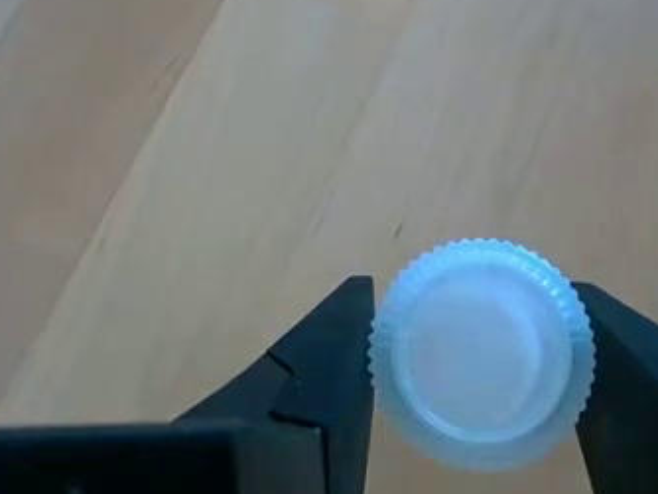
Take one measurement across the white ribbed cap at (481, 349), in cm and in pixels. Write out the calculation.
True size ≈ 3.2 cm
Edges: (481, 241), (481, 469)
Size in the image = 469 − 241 = 228 px
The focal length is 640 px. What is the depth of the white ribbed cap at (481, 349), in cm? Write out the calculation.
Distance = focal length × true size / size in the image = 640 × 3.2 / 228 = 9.0 cm
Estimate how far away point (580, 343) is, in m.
0.09
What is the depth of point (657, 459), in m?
0.07
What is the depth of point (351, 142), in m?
0.17
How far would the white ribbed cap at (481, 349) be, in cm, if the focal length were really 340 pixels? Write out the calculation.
Distance = focal length × true size / size in the image = 340 × 3.2 / 228 = 4.8 cm
